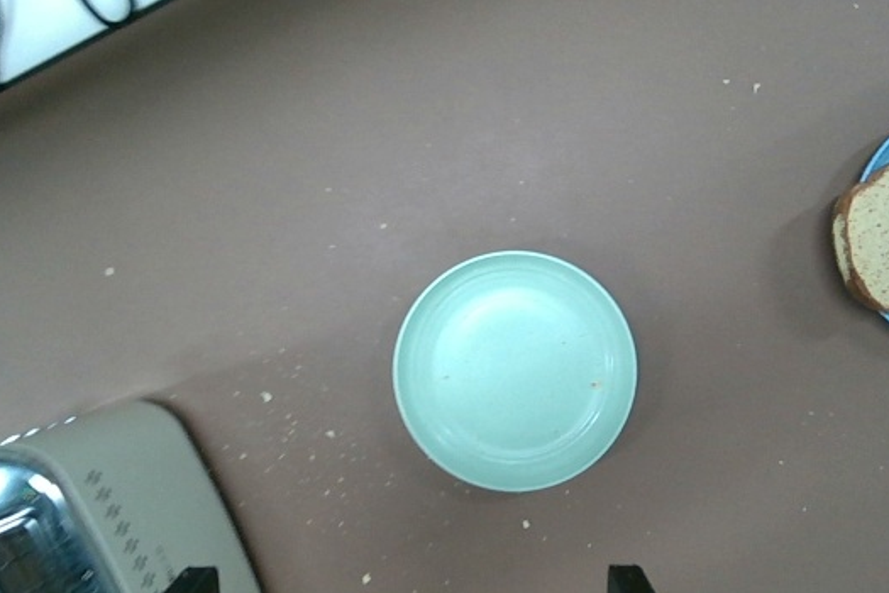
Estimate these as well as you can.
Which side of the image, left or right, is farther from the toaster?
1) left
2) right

2

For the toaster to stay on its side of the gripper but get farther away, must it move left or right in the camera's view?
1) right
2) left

2

